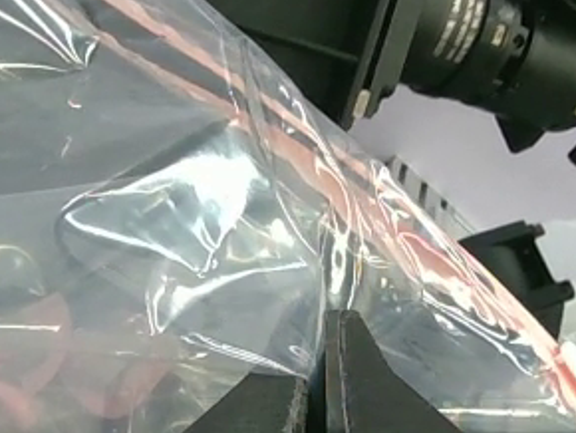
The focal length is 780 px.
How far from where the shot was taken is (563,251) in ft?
1.568

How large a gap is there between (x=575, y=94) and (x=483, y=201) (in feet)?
1.728

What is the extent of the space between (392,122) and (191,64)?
62.1 cm

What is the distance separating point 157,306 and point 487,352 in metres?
0.080

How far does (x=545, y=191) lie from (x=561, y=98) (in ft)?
1.705

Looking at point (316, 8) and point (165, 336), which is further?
point (316, 8)

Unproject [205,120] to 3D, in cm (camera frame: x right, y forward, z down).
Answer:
(-2.0, 19.5, -2.4)

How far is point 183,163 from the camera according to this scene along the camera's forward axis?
0.623ft

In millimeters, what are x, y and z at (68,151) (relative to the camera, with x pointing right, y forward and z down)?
(-51, 186, -15)

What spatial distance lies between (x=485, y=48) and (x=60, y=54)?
16.1 centimetres

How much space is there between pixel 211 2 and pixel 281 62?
0.092ft

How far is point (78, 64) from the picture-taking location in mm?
193

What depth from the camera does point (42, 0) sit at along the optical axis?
0.192m

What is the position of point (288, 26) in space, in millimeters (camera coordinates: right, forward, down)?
(1, 245, -59)

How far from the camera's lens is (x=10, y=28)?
0.190 metres

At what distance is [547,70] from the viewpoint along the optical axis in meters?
0.301

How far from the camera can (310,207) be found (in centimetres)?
19.3

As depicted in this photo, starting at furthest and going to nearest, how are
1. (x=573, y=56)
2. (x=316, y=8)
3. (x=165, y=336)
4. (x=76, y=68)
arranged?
(x=573, y=56) → (x=316, y=8) → (x=76, y=68) → (x=165, y=336)

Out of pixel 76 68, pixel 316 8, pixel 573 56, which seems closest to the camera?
pixel 76 68

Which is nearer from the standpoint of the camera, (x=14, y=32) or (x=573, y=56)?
(x=14, y=32)

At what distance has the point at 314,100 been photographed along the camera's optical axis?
0.255 meters

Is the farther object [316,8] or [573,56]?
[573,56]

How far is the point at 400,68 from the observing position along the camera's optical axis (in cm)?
26.2
